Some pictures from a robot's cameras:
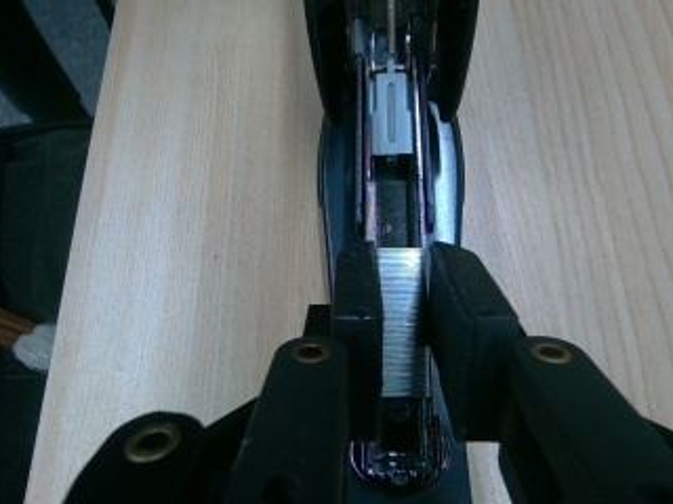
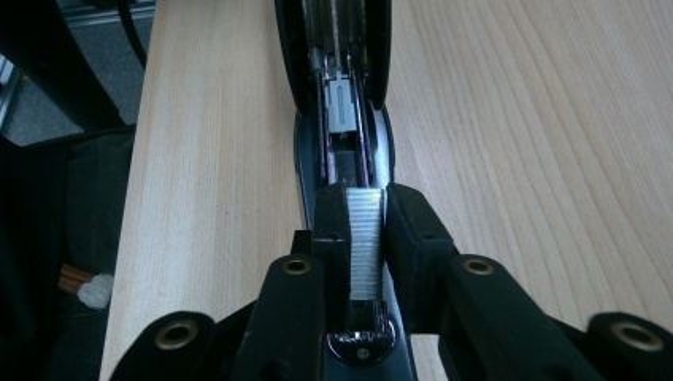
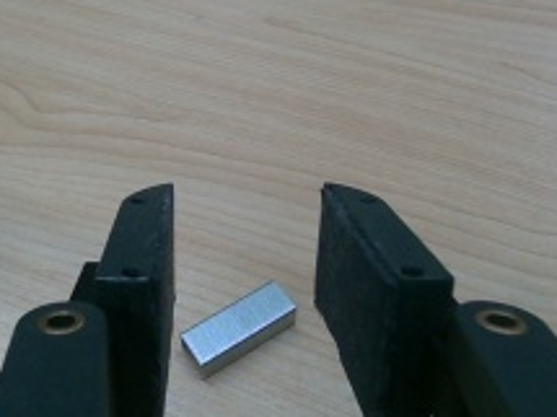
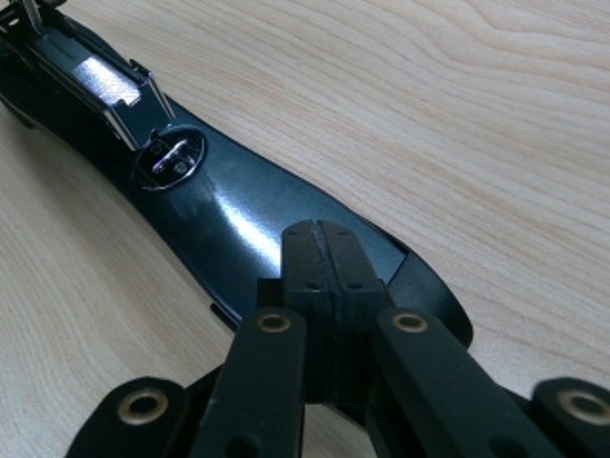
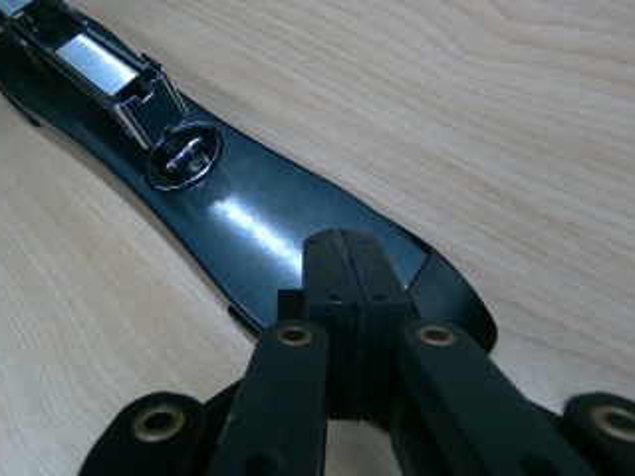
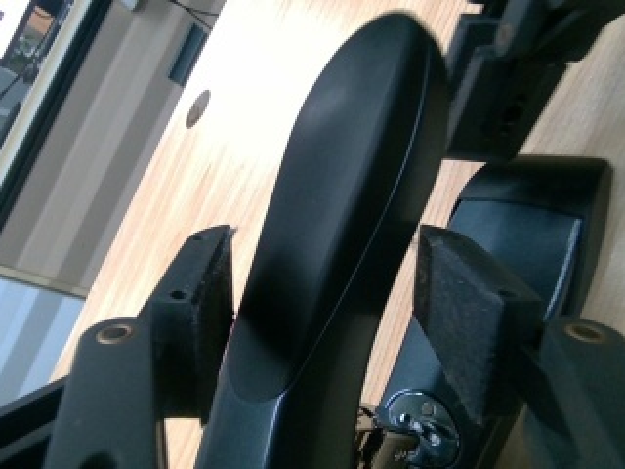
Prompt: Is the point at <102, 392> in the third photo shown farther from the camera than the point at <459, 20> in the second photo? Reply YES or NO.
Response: NO

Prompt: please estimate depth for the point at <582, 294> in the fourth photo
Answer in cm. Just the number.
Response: 12.2

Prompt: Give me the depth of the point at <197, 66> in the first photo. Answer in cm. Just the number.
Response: 20.5

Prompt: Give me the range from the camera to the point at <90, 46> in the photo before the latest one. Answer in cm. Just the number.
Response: 13.5

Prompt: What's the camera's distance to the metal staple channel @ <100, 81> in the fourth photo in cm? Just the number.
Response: 12.9

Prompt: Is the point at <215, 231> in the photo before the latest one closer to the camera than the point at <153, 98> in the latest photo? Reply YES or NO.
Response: YES

